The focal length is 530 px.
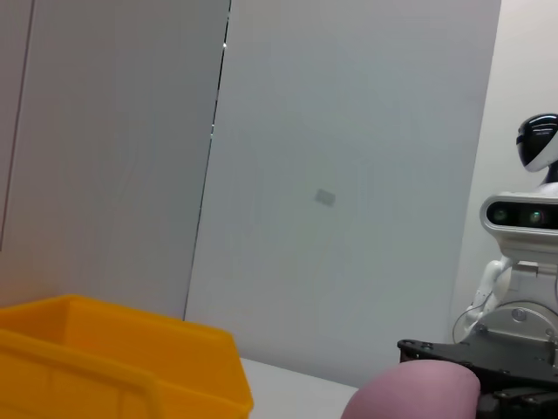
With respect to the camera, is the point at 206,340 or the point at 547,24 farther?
the point at 547,24

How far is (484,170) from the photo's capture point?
168.9 centimetres

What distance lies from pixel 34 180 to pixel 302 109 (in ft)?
1.420

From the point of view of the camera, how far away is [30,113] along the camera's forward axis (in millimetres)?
475

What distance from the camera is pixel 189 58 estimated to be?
0.736m

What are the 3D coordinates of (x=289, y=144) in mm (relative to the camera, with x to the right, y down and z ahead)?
(25, -104, 815)

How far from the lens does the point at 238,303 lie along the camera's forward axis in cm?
83.6

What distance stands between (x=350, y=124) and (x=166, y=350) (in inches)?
17.41

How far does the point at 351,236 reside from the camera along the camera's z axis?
794 mm

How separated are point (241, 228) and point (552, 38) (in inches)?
51.57

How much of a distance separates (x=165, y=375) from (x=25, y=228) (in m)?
0.189

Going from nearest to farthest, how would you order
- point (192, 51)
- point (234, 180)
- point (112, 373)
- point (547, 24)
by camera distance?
point (112, 373)
point (192, 51)
point (234, 180)
point (547, 24)

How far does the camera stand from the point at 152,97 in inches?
26.00

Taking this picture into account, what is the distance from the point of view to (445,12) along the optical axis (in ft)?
2.500

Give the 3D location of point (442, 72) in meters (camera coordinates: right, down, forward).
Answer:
(0.241, -0.200, 0.763)

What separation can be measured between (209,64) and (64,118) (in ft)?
1.084

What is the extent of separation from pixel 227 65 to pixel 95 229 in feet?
1.219

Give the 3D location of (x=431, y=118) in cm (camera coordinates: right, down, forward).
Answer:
(22.7, -13.5, 76.7)

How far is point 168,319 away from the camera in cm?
52.1

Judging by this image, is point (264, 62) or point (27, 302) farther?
point (264, 62)

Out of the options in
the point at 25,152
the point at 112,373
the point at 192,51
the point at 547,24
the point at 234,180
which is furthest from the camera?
the point at 547,24

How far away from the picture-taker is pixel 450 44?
0.761m
